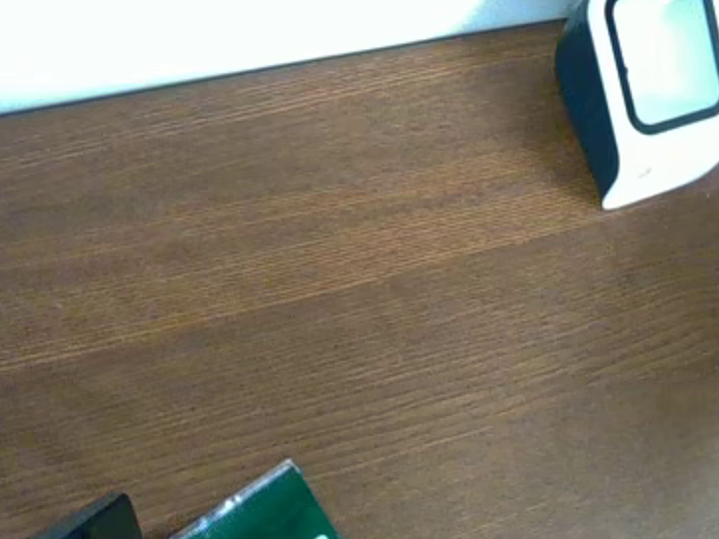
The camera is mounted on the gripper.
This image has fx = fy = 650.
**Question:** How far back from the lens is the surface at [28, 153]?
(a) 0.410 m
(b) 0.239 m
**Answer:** a

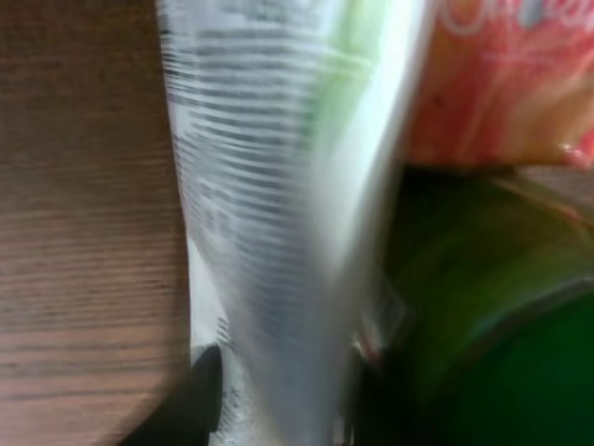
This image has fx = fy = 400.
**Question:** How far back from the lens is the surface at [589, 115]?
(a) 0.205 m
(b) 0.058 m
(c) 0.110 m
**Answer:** c

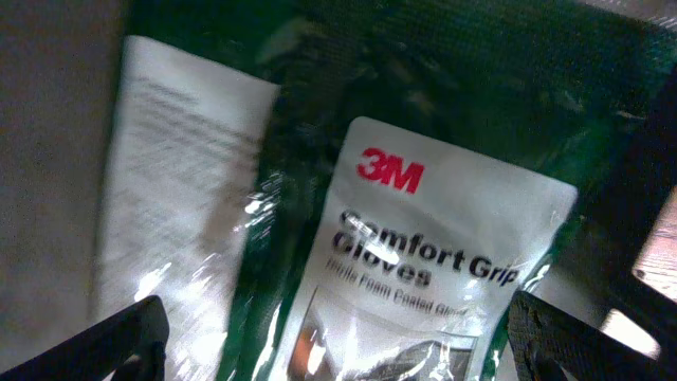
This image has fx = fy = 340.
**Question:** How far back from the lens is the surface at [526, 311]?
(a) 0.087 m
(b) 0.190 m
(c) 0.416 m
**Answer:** a

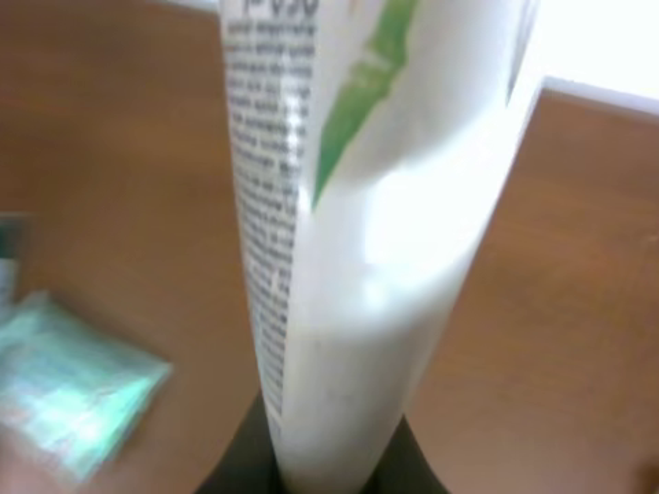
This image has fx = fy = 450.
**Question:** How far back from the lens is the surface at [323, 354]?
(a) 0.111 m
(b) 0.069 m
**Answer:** b

